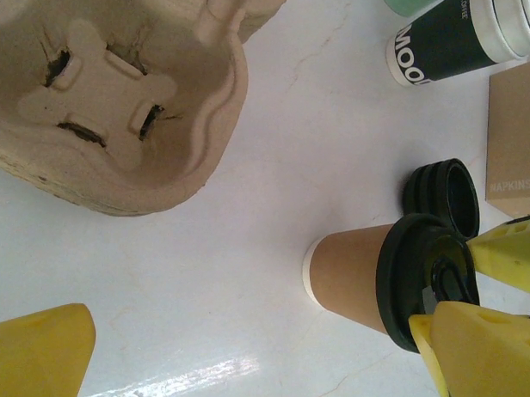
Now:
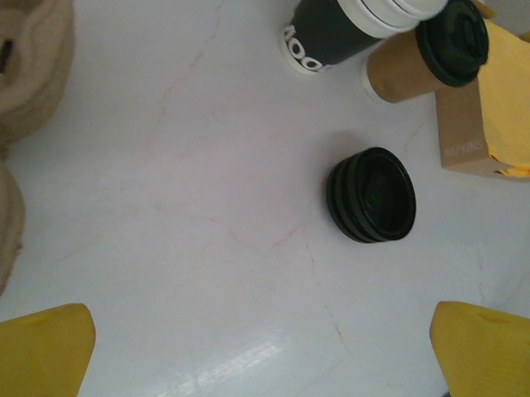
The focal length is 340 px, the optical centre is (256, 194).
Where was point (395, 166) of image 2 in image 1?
[467, 179]
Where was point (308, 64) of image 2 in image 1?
[411, 73]
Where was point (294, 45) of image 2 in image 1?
[404, 54]
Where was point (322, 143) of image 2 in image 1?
[404, 147]
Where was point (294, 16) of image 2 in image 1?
[411, 29]
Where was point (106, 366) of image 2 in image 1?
[215, 294]
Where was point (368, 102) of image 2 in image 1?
[440, 125]
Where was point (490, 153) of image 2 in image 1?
out of view
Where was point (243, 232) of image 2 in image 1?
[338, 205]
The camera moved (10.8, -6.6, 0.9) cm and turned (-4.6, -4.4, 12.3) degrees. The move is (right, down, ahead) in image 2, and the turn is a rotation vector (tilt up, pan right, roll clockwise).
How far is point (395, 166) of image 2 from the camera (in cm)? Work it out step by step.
Same point in image 1: (467, 179)
Lens distortion: small
Without the rotation = (467, 179) rotated by (4.6, 4.4, -12.3) degrees = (496, 100)
Shift in x = 496 − 395 = 101 px
Pixels from centre = 496 − 256 = 240 px
Depth = (focal length × move right − pixels from centre × move ahead) ÷ shift = (340 × 10.8 − 240 × 0.9) ÷ 101 = (3672 − 216) ÷ 101 = 3456 ÷ 101 = 34.2 cm
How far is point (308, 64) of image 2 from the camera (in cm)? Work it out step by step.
Same point in image 1: (411, 73)
Lens distortion: small
Without the rotation = (411, 73) rotated by (4.6, 4.4, -12.3) degrees = (415, 0)
Shift in x = 415 − 308 = 107 px
Pixels from centre = 415 − 256 = 159 px
Depth = (focal length × move right − pixels from centre × move ahead) ÷ shift = (340 × 10.8 − 159 × 0.9) ÷ 107 = (3672 − 143.1) ÷ 107 = 3528.9 ÷ 107 = 33.0 cm
